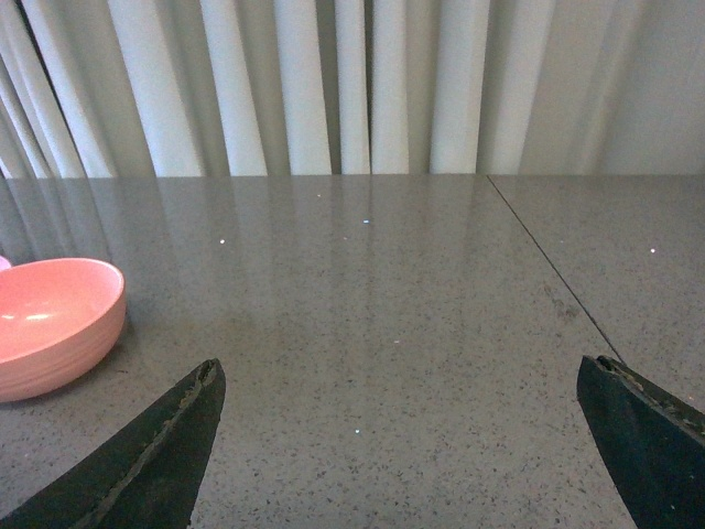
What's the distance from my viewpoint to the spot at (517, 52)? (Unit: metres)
0.619
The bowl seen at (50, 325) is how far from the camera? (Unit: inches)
14.4
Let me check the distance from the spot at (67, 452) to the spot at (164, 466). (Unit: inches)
10.1
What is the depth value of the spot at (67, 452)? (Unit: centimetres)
27.1
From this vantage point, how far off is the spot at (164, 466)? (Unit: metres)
0.074
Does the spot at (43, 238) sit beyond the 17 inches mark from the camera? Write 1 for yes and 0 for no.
1
